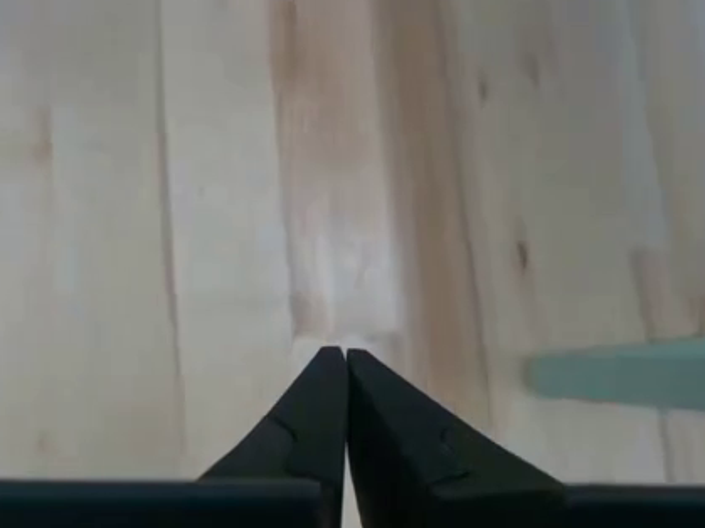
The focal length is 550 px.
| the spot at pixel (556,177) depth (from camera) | 24.8cm |
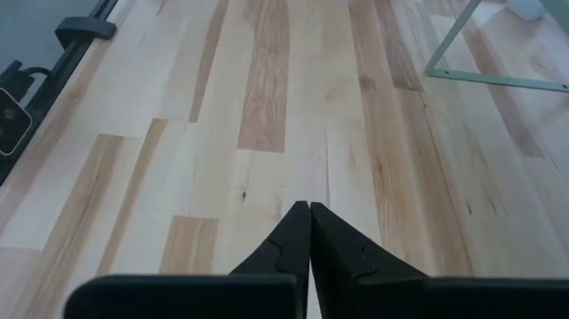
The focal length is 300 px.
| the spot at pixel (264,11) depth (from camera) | 42.3cm |
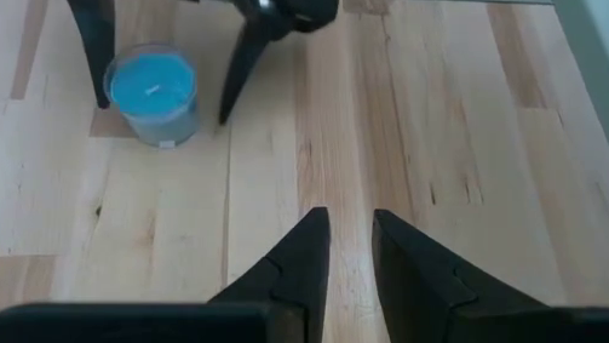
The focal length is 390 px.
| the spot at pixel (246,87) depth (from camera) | 27.8cm |
